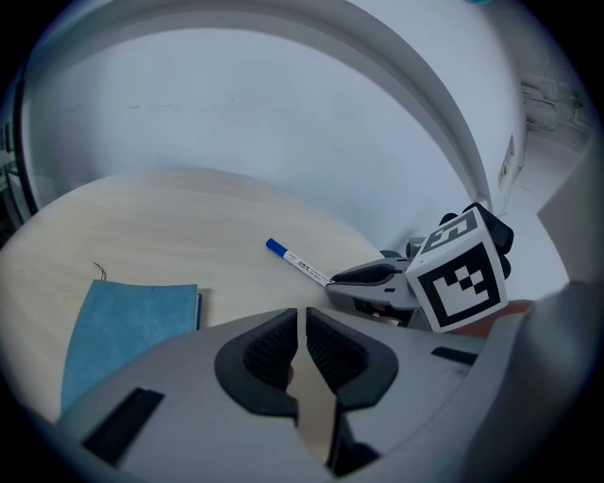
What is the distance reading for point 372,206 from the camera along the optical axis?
768 mm

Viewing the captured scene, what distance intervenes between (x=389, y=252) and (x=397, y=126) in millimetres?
664

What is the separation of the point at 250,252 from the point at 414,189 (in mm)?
1021

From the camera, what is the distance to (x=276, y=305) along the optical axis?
0.167 m

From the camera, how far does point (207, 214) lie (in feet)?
0.852

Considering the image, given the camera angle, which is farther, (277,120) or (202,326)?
(277,120)

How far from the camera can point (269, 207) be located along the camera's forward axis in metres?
0.377

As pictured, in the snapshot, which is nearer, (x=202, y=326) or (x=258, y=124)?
(x=202, y=326)

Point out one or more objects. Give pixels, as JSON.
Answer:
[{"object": "plain white wall", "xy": [236, 104]}]

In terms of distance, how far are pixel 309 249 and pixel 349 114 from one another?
0.606m

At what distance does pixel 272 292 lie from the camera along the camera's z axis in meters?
0.179

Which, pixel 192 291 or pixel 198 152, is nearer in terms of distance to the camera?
pixel 192 291

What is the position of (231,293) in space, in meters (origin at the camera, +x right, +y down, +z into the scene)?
(-0.088, 0.065, 0.158)

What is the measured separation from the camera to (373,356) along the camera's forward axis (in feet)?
0.154

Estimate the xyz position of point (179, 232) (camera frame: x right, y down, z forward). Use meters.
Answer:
(-0.208, -0.014, 0.196)

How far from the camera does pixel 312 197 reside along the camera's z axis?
2.210 feet

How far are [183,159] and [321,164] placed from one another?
1.960ft

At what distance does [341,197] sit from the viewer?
70.1 cm
